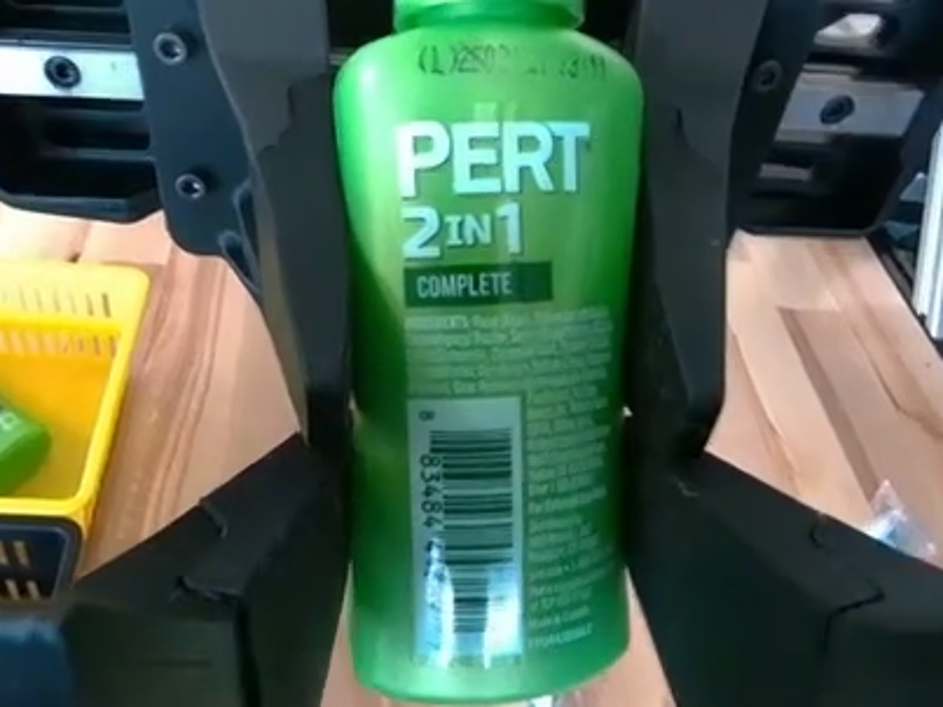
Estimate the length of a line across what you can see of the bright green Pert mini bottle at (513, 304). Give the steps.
True size: about 3.1 cm
Edges: (354, 304), (628, 304)
Size in pixels = 628 - 354 = 274 px
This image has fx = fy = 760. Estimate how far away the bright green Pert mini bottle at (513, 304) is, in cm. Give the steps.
Depth = focal length * true size / size in pixels = 760 * 3.1 / 274 = 8.6 cm
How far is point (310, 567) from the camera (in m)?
0.081
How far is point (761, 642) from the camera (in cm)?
6.9
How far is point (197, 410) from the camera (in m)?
0.347
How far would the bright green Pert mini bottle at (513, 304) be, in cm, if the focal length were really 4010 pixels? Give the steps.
Depth = focal length * true size / size in pixels = 4010 * 3.1 / 274 = 45.4 cm
